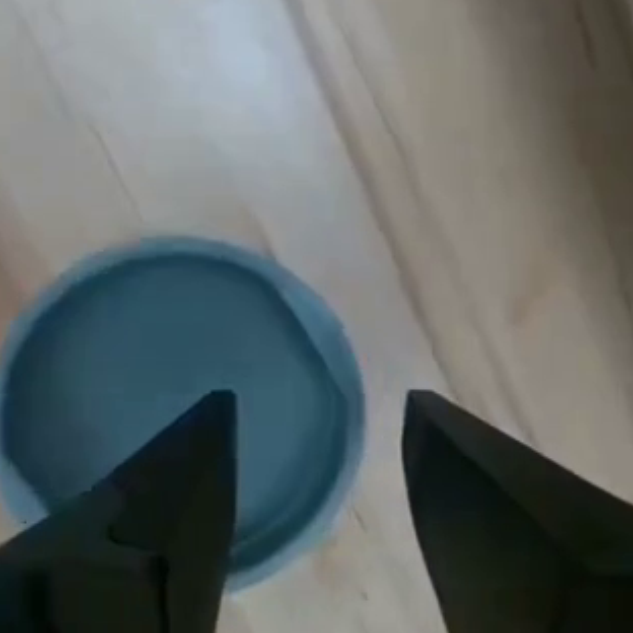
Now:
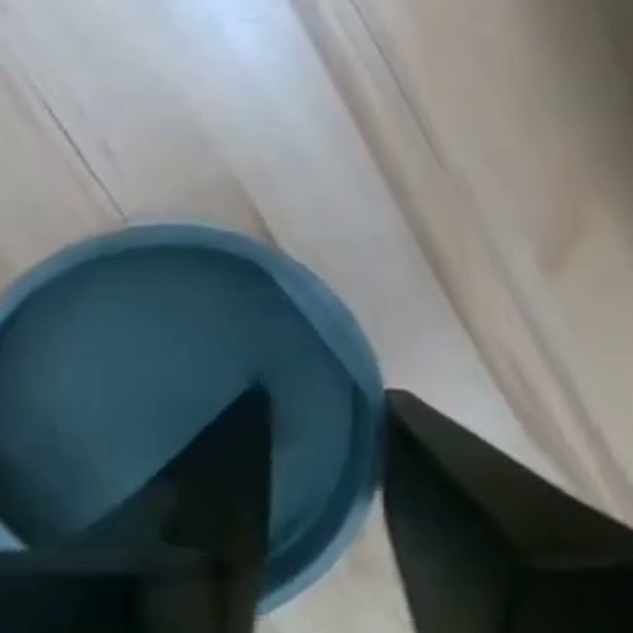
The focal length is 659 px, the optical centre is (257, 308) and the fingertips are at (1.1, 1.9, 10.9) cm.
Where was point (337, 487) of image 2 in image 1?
[315, 483]
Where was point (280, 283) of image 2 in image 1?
[284, 297]
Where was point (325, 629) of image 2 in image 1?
[287, 622]
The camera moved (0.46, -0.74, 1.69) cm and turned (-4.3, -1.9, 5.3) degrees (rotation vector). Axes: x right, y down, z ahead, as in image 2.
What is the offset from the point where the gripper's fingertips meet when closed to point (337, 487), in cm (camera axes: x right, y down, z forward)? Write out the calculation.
Same point in image 1: (315, 483)
Lens distortion: small
Corrected for the turn = (315, 483) rotated by (4.3, 1.9, -5.3) degrees = (349, 425)
Parallax in y = 425 - 487 = -62 px
Pixels from centre = 425 - 308 = 117 px
Depth = (focal length * move down - pixels from centre * move ahead) / parallax = (659 * (-0.74) - 117 * 1.69) / (-62) = (-487.66 - 197.73) / (-62) = -685.39 / (-62) = 11.1 cm
Right of the camera = (x - centre x) * depth / focal length = (337 - 257) * 11.1 / 659 = 1.3 cm
Down from the camera = (y - centre y) * depth / focal length = (487 - 308) * 11.1 / 659 = 3.0 cm
From the fingertips = (right, down, depth) - fingertips = (1.3, 3.0, 11.1) - (1.1, 1.9, 10.9) = (0.2, 1.1, 0.2) cm
Would closing now pinch that exact spot? maybe
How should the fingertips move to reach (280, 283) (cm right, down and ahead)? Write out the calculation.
Same point in image 1: (284, 297)
Lens distortion: small
Corrected for the turn = (284, 297) rotated by (4.3, 1.9, -5.3) degrees = (303, 244)
Parallax in y = 244 - 283 = -39 px
Pixels from centre = 244 - 308 = -64 px
Depth = (focal length * move down - pixels from centre * move ahead) / parallax = (659 * (-0.74) - (-64) * 1.69) / (-39) = (-487.66 - (-108.16)) / (-39) = -379.5 / (-39) = 9.7 cm
Right of the camera = (x - centre x) * depth / focal length = (280 - 257) * 9.7 / 659 = 0.3 cm
Down from the camera = (y - centre y) * depth / focal length = (283 - 308) * 9.7 / 659 = -0.4 cm
From the fingertips = (right, down, depth) - fingertips = (0.3, -0.4, 9.7) - (1.1, 1.9, 10.9) = (-0.8, -2.3, -1.2) cm
Would closing now pinch that exact spot? no
